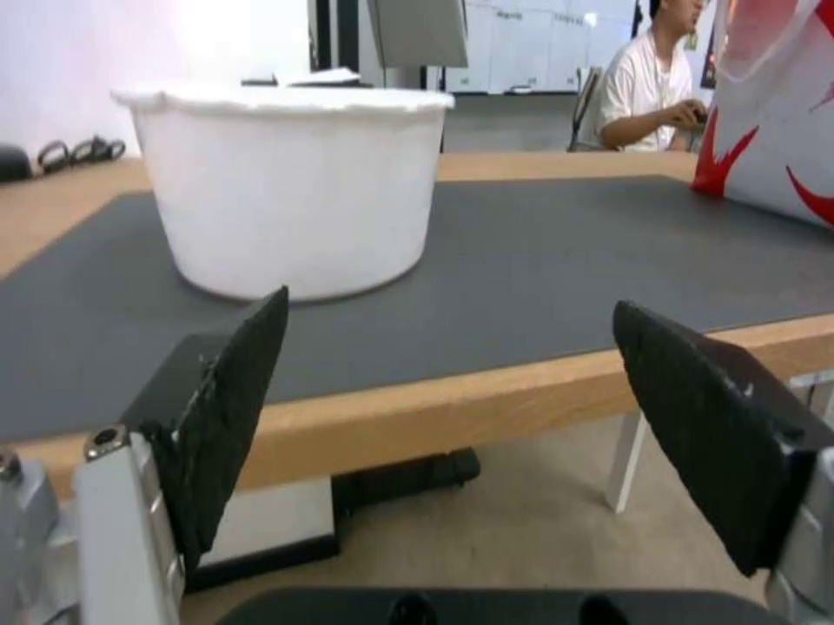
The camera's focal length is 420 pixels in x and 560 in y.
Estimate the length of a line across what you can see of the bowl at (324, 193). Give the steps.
Real size ≈ 17.6 cm
Edges: (152, 187), (431, 198)
Size in the image = √((431 − 152)² + (198 − 187)²) = 279 px
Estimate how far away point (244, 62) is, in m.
0.710
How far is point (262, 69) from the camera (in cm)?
72.1
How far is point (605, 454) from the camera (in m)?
1.399
